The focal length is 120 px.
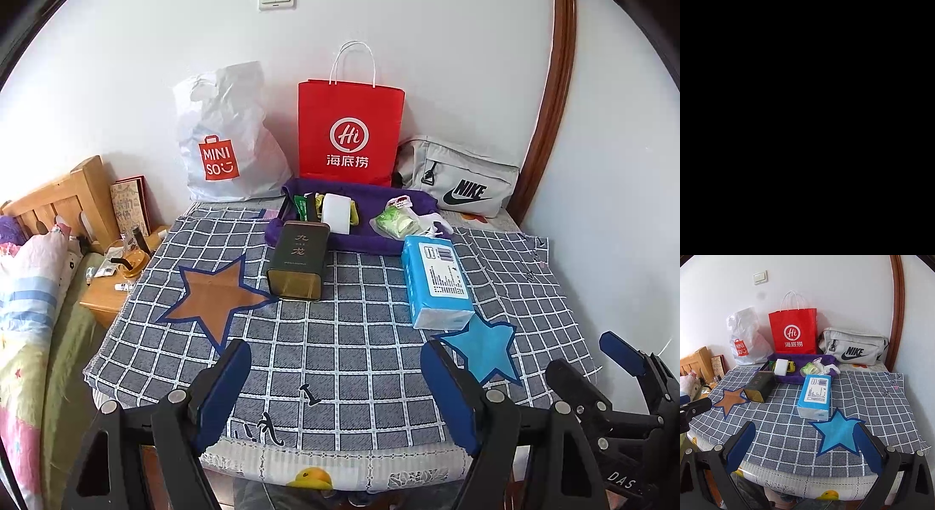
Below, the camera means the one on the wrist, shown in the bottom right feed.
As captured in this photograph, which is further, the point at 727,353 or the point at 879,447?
the point at 727,353

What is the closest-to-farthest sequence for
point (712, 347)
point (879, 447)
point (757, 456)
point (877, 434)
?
point (879, 447) → point (757, 456) → point (877, 434) → point (712, 347)

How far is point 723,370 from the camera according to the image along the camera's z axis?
0.872m

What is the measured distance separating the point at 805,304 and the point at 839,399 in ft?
1.789

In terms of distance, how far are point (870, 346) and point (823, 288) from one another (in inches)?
15.94

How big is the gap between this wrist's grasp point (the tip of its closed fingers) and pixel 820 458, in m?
0.196

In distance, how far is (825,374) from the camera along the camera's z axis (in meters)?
0.474

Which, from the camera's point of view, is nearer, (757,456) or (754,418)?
(757,456)

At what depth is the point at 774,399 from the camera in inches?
17.05

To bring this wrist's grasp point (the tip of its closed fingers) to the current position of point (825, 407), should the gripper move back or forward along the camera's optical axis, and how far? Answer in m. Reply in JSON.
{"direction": "forward", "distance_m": 0.196}

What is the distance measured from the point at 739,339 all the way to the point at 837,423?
0.592m

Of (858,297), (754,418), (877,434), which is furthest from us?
(858,297)

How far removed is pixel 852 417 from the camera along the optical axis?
337mm

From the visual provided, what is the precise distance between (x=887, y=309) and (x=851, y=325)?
0.272 metres

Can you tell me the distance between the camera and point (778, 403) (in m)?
0.413

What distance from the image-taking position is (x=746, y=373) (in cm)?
59.1

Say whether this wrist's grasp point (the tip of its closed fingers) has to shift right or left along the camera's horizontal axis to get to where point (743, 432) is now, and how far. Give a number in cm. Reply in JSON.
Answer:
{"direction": "left", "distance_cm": 5.1}

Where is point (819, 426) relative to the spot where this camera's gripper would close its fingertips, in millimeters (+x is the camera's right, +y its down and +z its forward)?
(37, 84, 206)

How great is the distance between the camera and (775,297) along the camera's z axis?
56.2cm

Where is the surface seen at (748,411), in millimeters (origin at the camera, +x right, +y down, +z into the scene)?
(-210, 103, 385)

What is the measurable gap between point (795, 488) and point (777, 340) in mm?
650

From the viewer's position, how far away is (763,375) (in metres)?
0.448

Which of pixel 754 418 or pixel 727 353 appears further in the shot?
pixel 727 353

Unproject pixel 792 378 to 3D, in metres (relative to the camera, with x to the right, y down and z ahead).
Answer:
(-0.060, -0.014, 0.476)

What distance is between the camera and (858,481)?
0.644 feet

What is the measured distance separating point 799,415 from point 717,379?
825 millimetres

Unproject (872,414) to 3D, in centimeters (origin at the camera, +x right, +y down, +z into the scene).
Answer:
(21.7, 10.4, 35.0)
